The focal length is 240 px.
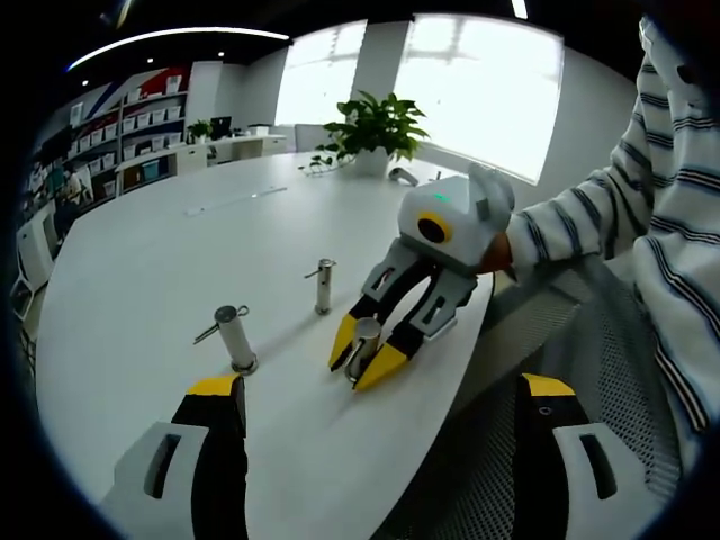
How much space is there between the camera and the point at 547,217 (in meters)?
0.214

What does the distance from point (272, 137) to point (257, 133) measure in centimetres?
68.1

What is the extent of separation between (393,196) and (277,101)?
4305mm

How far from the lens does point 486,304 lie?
319 mm

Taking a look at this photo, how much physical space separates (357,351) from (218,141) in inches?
134.69

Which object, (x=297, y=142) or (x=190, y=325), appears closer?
(x=190, y=325)

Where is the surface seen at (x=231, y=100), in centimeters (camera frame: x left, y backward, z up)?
(336.8, -363.0, 405.2)

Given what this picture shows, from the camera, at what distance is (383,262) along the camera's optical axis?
21.5cm

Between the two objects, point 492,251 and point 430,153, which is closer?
point 492,251

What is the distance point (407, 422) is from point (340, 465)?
6.7cm

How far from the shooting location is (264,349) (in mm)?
201

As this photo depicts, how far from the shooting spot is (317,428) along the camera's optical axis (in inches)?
5.96

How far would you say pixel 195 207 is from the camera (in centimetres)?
43.2

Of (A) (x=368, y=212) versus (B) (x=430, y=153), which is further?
(B) (x=430, y=153)

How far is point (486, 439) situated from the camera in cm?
15.9

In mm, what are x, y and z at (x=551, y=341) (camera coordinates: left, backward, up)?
(-193, -199, -73)

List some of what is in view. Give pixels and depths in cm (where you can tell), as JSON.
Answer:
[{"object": "potted plant", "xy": [377, 131], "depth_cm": 79.4}, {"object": "striped sleeve", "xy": [591, 215]}, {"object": "pin", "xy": [362, 341], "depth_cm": 16.7}]

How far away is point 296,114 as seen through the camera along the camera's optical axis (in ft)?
10.323
